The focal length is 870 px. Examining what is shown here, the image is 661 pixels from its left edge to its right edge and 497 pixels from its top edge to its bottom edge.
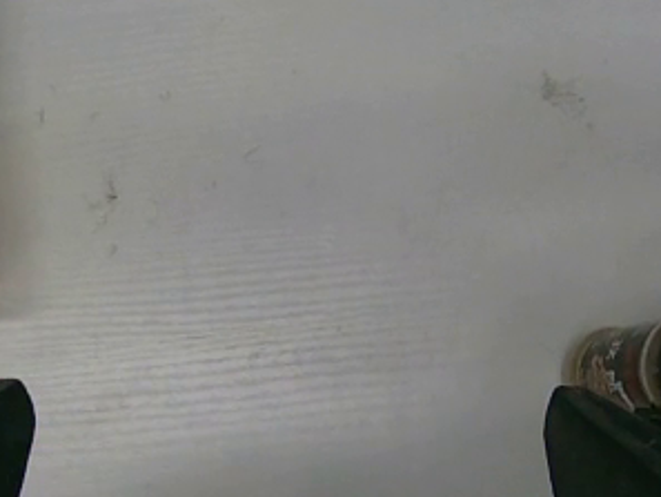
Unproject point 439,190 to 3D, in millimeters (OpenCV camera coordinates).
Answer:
(45, -24, 364)

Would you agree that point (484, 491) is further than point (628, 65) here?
No

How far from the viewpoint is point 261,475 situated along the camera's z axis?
0.335 meters

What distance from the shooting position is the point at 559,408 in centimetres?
14.4

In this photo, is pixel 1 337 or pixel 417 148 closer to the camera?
pixel 1 337

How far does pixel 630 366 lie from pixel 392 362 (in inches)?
3.77

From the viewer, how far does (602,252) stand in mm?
365

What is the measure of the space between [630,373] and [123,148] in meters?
0.213

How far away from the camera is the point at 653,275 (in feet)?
1.196

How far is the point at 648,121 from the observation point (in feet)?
1.242

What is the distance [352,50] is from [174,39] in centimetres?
7.5

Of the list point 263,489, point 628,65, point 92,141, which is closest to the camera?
point 263,489

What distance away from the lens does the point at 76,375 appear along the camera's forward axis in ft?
1.106

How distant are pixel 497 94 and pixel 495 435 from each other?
0.143 m

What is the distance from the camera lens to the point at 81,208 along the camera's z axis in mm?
351

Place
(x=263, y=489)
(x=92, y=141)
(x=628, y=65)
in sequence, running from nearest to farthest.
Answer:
(x=263, y=489), (x=92, y=141), (x=628, y=65)

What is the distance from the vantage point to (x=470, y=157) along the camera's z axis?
1.209ft

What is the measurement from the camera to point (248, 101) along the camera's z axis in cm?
36.6

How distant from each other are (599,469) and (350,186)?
250 mm

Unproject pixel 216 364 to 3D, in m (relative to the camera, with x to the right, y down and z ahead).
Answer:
(-0.045, 0.046, 0.343)

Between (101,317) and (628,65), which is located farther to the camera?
(628,65)

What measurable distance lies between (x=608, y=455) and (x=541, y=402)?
240 mm

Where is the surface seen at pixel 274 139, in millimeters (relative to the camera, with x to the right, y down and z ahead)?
(-23, -45, 363)
